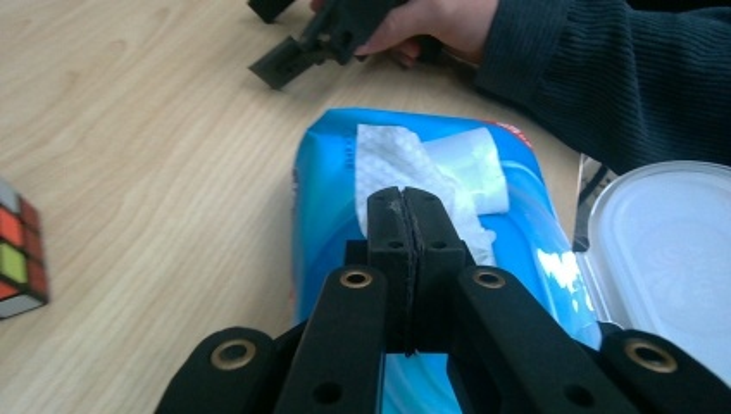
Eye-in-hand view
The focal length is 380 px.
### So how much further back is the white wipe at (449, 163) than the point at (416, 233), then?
approx. 2.7 inches

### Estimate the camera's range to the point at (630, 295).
approx. 6.1 inches

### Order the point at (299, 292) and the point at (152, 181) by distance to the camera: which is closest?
the point at (299, 292)

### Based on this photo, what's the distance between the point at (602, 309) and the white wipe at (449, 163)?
approx. 3.5 inches

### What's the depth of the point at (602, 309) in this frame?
approx. 6.1 inches

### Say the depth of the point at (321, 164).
approx. 6.6 inches

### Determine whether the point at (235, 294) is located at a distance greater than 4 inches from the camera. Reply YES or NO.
YES

